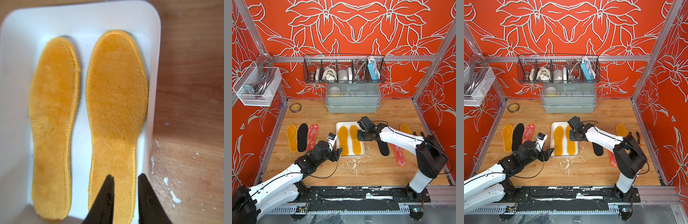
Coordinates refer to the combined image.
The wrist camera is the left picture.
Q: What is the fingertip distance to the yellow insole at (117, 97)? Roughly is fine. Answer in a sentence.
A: The distance separating the yellow insole at (117, 97) from the fingertips is 89 mm.
